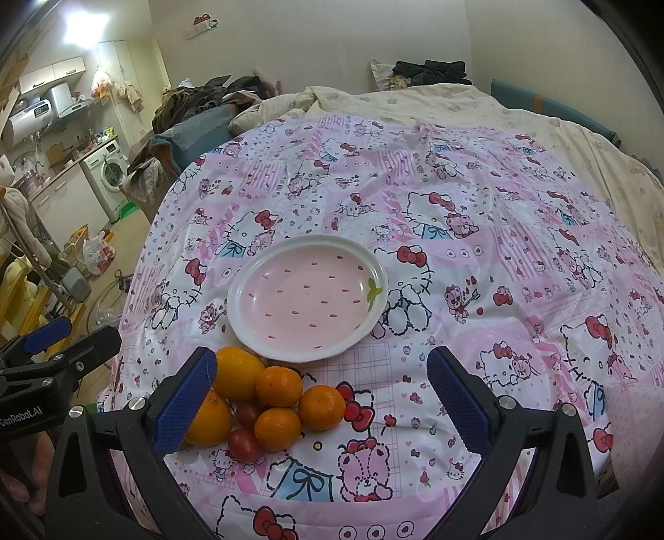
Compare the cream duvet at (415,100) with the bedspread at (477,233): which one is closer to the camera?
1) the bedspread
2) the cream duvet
1
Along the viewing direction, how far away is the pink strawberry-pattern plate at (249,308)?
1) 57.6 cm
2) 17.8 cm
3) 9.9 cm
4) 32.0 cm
4
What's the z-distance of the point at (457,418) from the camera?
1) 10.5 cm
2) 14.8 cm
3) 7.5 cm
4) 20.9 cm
3
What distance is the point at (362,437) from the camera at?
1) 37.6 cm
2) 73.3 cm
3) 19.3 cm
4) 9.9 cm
3
